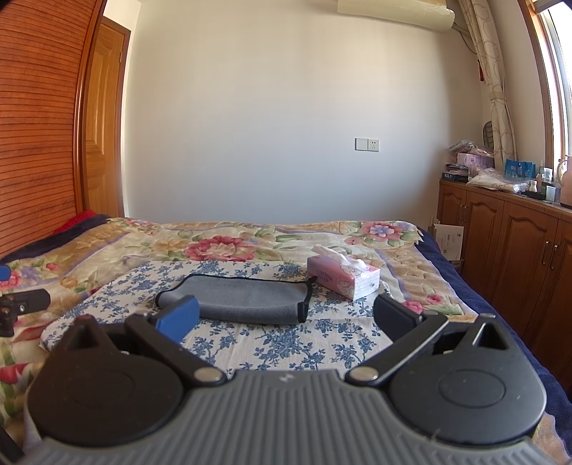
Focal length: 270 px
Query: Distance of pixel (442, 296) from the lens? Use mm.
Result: 560 millimeters.
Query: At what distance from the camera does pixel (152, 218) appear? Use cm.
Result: 194 centimeters.
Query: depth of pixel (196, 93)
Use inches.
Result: 65 inches.
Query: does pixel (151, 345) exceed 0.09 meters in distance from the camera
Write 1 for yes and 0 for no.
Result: 0
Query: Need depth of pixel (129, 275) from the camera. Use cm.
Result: 60 centimeters.
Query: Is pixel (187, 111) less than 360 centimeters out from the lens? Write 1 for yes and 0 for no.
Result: 1
